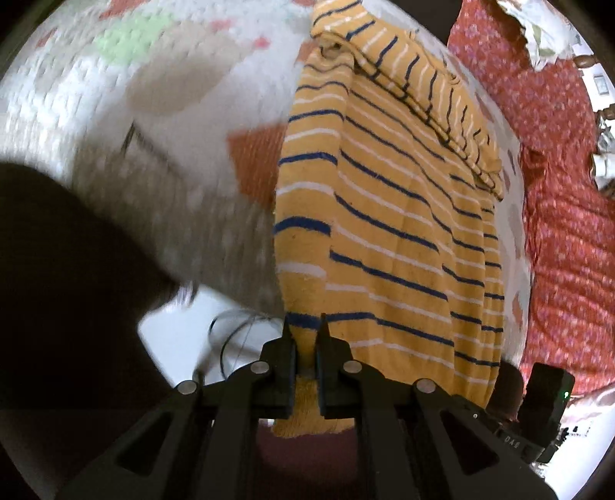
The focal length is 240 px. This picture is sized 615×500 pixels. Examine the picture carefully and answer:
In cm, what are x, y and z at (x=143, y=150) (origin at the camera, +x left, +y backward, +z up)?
(12.0, -13.1, 8.0)

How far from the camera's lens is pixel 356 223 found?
0.170 metres

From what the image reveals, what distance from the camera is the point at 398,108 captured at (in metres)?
0.208

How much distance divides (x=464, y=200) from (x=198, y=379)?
580 millimetres

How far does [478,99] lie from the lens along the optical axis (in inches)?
14.43

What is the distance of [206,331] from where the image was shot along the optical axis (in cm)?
48.6

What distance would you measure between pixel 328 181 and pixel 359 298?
0.267 ft

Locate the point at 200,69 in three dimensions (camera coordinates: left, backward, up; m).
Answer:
(0.088, -0.135, 0.158)

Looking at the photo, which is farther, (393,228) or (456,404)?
(393,228)

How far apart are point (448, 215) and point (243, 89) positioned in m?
0.247

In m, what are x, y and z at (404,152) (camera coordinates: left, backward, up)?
(-0.097, -0.202, 0.105)

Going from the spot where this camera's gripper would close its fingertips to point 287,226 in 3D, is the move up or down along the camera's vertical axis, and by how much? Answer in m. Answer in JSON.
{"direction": "up", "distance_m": 0.051}

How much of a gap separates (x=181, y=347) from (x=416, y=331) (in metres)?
0.490

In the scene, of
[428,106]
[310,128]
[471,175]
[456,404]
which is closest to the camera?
[456,404]

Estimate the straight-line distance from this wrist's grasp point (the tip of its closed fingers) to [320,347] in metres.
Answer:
0.038

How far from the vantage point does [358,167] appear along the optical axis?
17.5cm

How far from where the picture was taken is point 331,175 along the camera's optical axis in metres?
0.124

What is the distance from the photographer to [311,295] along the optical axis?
11.2cm

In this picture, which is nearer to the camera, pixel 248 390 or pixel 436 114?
pixel 248 390

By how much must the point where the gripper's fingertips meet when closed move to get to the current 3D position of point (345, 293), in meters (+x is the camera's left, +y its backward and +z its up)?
(-0.026, -0.022, 0.012)

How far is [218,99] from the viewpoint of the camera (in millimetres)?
146

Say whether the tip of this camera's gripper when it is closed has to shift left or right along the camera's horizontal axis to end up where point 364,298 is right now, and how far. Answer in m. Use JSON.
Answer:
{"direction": "right", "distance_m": 0.042}

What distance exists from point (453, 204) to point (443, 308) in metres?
0.130

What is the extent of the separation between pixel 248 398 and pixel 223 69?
0.226m

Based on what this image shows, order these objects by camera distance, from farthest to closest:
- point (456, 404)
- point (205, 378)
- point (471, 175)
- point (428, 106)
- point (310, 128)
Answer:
point (205, 378)
point (471, 175)
point (428, 106)
point (310, 128)
point (456, 404)

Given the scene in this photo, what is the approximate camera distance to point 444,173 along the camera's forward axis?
23.8cm
